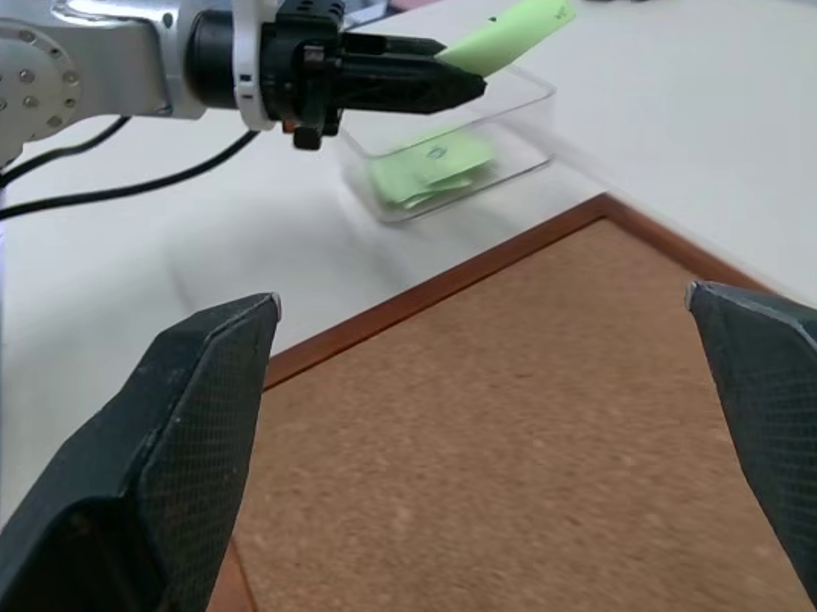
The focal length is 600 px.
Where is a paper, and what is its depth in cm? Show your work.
Position in the image: (535, 17)
Edge pixels: (496, 18), (520, 55)
Apparent size = √((520 − 496)² + (55 − 18)²) = 44 px
Physical size ≈ 2.1 cm
Distance = focal length × physical size / apparent size = 600 × 2.1 / 44 = 28.6 cm
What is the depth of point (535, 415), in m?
0.265
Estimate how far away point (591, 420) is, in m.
0.260
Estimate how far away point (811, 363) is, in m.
0.070
